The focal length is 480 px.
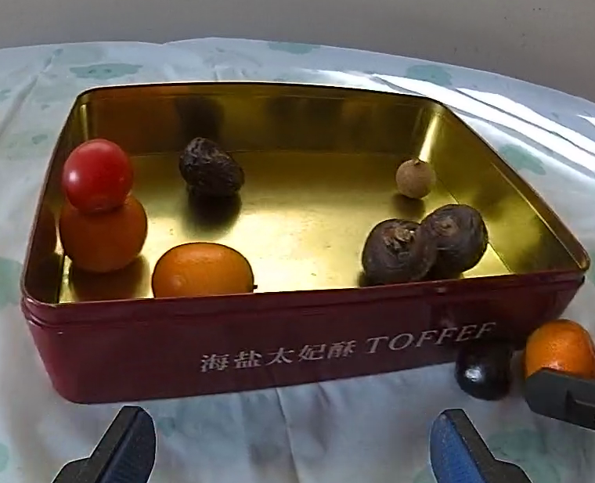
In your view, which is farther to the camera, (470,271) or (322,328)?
(470,271)

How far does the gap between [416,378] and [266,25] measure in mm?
554

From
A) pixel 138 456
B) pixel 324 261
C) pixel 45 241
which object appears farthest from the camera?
pixel 324 261

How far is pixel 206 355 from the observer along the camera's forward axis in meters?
0.156

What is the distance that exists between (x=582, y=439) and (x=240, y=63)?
0.422 meters

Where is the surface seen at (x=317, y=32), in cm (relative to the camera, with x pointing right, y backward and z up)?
(2.8, -62.8, 29.2)

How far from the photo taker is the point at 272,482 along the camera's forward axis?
0.484 feet

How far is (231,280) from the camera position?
0.181 metres

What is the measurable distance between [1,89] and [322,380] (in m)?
0.382

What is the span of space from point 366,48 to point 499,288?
56.2 centimetres

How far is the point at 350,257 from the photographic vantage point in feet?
0.807

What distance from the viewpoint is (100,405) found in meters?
0.159

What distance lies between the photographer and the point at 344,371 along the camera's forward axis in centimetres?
18.2

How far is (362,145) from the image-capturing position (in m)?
0.329

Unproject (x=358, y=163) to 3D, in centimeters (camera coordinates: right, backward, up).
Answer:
(4.1, -32.3, 5.3)

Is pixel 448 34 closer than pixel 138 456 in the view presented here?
No

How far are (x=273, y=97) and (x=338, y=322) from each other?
6.97 inches

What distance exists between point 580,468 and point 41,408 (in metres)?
0.220

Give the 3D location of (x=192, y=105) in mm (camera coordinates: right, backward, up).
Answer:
(-63, -280, 83)

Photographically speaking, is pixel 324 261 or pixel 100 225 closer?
pixel 100 225

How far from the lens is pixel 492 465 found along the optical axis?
0.085 metres

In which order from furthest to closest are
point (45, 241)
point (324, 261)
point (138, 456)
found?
1. point (324, 261)
2. point (45, 241)
3. point (138, 456)

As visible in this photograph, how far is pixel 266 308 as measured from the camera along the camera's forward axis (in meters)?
0.150
